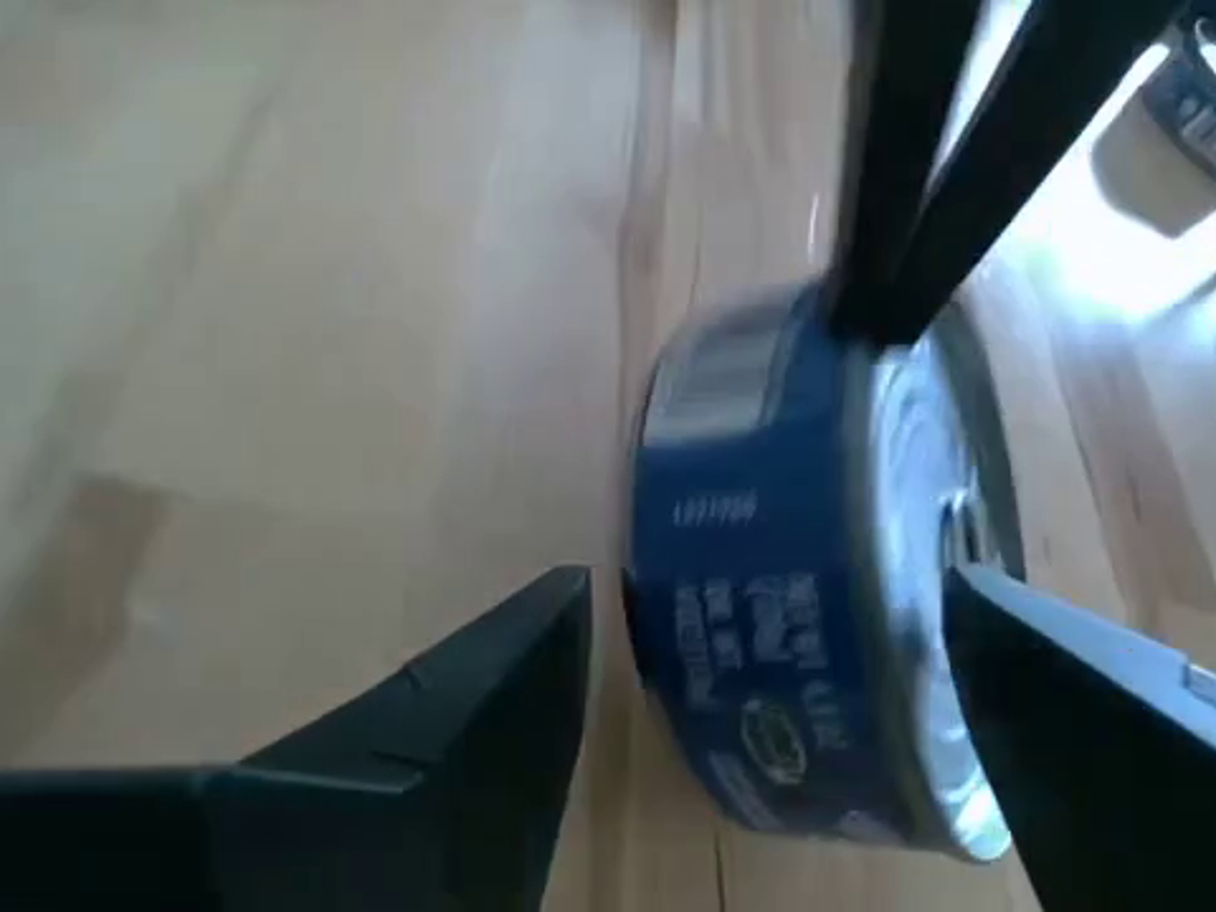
Query: The blue-labelled tin seen at (801, 515): how long?
Result: 2.6 inches
Query: Am I right that the blue-labelled tin seen at (801, 515) is wider than 1 inch?
Result: Yes
